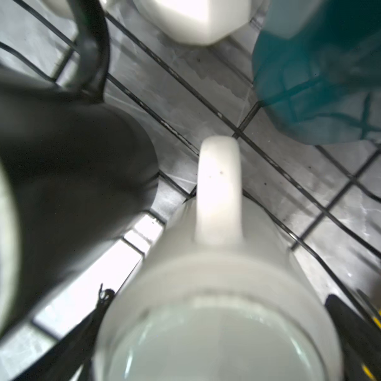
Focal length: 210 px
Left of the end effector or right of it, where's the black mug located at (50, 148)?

left

